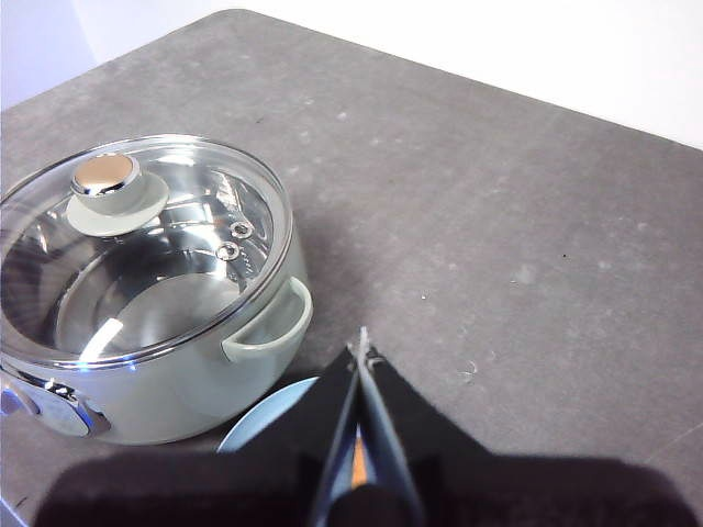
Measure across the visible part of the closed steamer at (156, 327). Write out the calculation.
Actual span ≈ 25.2 cm
Endpoints: (156, 135), (156, 443)
Apparent span = 443 − 135 = 308 px
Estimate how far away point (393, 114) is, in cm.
72.7
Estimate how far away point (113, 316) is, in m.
0.462
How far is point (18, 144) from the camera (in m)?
0.683
